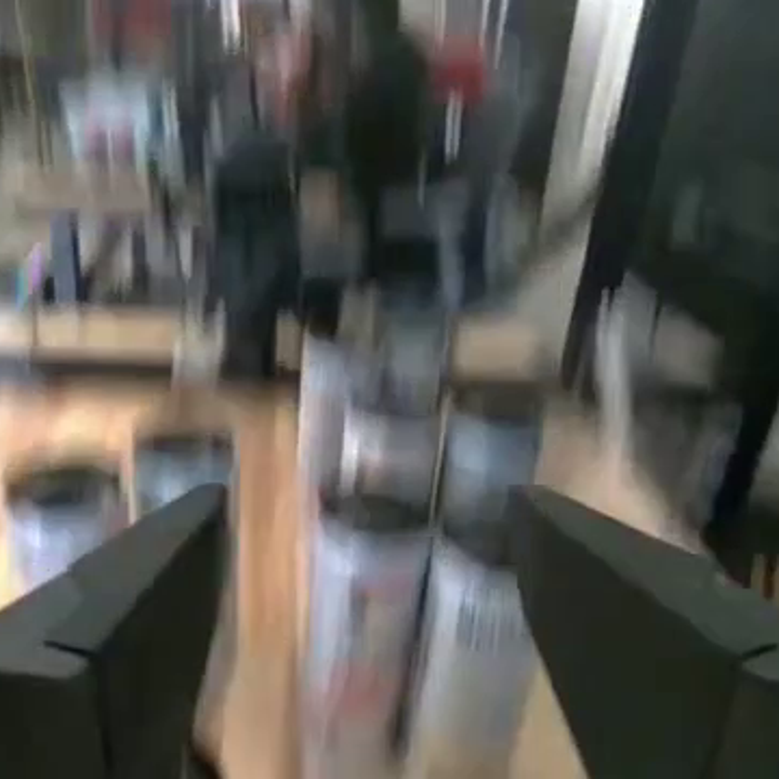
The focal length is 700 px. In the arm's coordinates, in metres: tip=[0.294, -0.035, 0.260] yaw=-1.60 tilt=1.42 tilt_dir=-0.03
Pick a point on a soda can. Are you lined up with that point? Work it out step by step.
Soda can: at (65, 507)
Spot straight below the gripper: below the image
Gap right in the image: about -0.121 m
Gap up in the image: about 0.168 m
Image right, in the arm's axes = (cos(yaw), sin(yaw)) = (cos(-1.60), sin(-1.60)) = (-0.029, -1.000)
Image up, in the arm's axes = (-sin(yaw), cos(yaw)) = (1.000, -0.029)
Move = gap right * image right + gap up * image up = -0.121 * (-0.029, -1.000) + 0.168 * (1.000, -0.029) = (0.172, 0.116) m
Target = tip + move = (0.294, -0.035) + (0.172, 0.116) = (0.466, 0.081) m
Length of the move = sqrt(0.172^2 + 0.116^2) = 0.207 m
Lined up (within 0.02 m)? 0.207 >= 0.02, so no
